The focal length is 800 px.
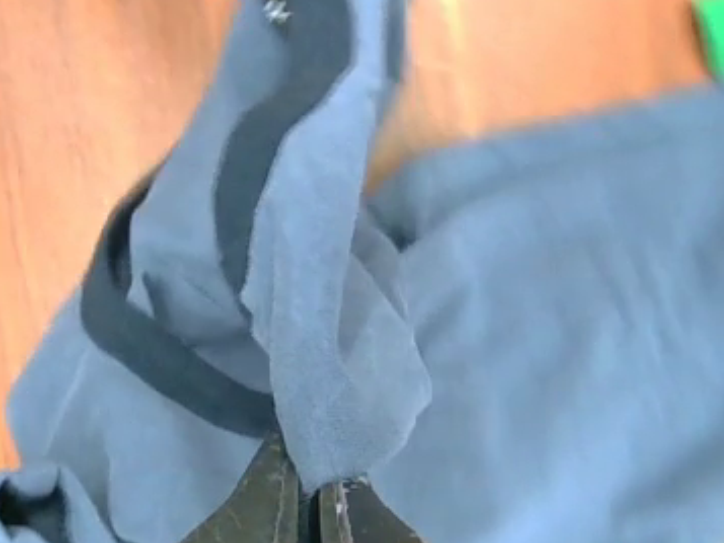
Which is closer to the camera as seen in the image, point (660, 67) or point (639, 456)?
point (639, 456)

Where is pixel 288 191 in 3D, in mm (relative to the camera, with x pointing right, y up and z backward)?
(-13, 14, -148)

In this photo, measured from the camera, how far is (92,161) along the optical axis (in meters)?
0.324

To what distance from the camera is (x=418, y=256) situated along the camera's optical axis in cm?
31.1

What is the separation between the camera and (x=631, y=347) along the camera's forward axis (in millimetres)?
302

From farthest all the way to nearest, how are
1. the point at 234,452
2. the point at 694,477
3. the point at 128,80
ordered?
the point at 128,80 > the point at 694,477 > the point at 234,452

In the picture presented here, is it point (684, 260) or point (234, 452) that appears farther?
point (684, 260)

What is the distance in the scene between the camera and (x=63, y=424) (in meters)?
0.200

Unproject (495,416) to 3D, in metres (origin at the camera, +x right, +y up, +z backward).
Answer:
(0.051, -0.055, -0.303)

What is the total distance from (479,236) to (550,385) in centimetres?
6.3

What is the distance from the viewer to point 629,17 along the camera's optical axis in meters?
0.332

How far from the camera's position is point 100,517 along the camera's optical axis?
0.573 feet

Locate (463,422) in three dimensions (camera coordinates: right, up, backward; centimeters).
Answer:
(3.8, -5.8, -30.2)

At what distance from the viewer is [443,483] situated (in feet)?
0.974

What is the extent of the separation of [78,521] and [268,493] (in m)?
0.091

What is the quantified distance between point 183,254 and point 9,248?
135mm

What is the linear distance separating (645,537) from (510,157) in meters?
0.157

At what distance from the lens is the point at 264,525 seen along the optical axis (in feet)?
0.310

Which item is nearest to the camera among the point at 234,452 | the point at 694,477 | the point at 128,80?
the point at 234,452

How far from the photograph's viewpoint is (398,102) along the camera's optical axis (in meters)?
0.329

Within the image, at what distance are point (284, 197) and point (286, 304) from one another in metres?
0.023

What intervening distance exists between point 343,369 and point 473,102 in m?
0.220
